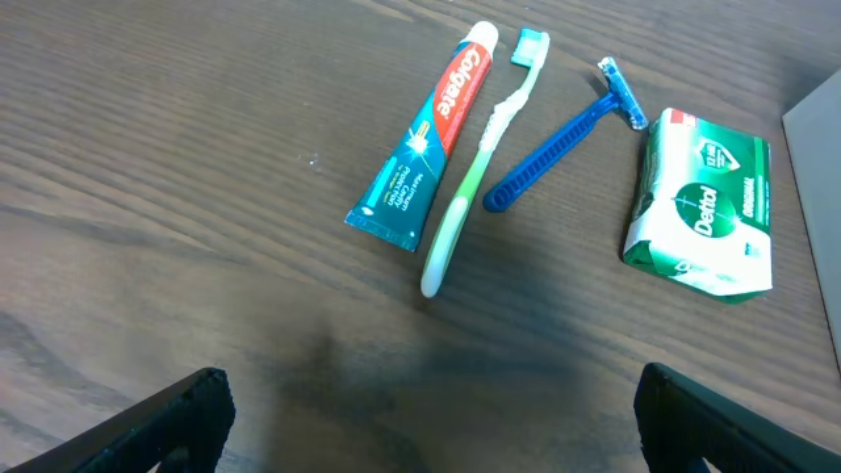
(1) In the wrist view, how should the gripper be shifted to sit in line with the toothbrush at [532, 46]?
Solution: 3 in to the right and 2 in up
(2) The blue razor closer than 10 in to the fingertips?
Solution: Yep
(3) The red-and-teal toothpaste tube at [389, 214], relative to the gripper: left side or right side?
Solution: Left
